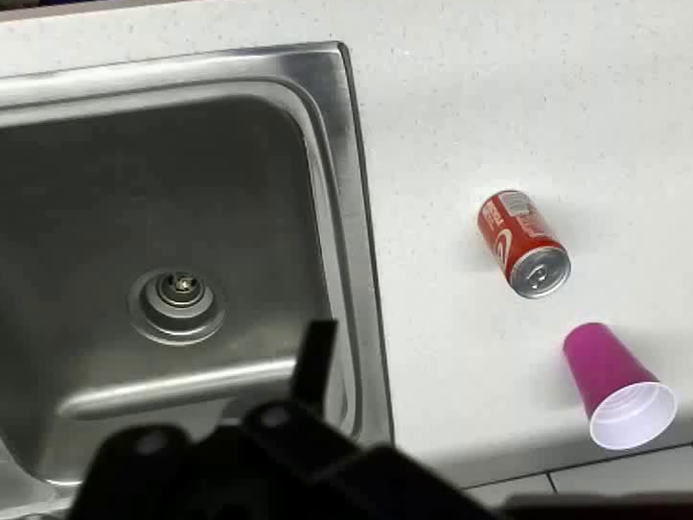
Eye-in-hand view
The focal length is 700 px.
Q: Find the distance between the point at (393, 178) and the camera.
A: 63.5 centimetres
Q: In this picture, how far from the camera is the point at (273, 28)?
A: 54.3 centimetres
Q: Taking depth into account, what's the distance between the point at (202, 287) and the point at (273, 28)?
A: 39.0 centimetres
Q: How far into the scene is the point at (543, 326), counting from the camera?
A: 75.3 centimetres
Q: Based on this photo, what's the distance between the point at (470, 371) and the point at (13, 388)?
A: 50.9 centimetres
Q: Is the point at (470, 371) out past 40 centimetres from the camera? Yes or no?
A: Yes
